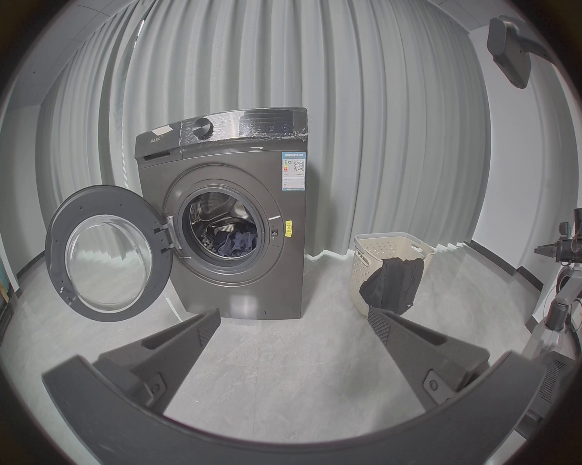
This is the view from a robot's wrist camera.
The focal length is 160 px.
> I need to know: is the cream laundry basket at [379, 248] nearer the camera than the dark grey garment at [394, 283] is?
No
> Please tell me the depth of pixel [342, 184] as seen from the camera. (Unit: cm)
Approx. 102.8 cm
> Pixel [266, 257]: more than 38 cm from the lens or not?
Yes
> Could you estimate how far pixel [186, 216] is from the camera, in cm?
Approx. 51.7 cm
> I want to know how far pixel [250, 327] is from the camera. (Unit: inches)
Approx. 25.9 in
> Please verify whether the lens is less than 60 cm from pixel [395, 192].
No
